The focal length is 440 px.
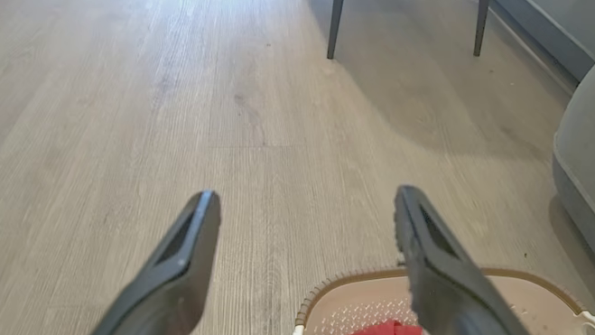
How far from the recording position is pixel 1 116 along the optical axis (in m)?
0.88

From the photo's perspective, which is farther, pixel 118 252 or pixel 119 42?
pixel 119 42

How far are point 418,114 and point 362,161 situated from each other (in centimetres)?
20.4

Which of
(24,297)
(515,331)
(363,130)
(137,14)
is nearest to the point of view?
(515,331)

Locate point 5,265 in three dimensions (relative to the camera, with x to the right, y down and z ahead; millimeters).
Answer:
(-418, 141, 649)

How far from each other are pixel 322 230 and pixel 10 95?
28.69 inches

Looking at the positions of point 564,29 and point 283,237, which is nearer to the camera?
point 283,237

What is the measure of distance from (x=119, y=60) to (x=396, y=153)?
0.68 metres

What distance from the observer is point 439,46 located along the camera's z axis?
1153 millimetres

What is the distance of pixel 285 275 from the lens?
2.102ft

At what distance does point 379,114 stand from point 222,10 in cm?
61.4

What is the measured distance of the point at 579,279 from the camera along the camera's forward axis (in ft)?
2.09

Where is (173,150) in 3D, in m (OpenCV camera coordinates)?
(-0.230, -0.033, 0.829)

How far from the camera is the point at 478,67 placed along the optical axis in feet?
3.52

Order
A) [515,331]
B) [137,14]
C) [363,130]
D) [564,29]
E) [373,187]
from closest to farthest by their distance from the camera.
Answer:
[515,331] → [373,187] → [363,130] → [564,29] → [137,14]

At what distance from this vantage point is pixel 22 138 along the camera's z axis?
2.751ft

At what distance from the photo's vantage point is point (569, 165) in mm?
625

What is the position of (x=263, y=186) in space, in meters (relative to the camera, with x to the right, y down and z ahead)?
(-0.059, 0.032, 0.769)

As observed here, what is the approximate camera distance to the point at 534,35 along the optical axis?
3.712 ft

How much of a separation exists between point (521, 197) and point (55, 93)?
37.40 inches

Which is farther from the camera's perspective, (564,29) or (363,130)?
(564,29)

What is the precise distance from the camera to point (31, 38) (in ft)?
3.61

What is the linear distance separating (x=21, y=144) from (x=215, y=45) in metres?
0.49
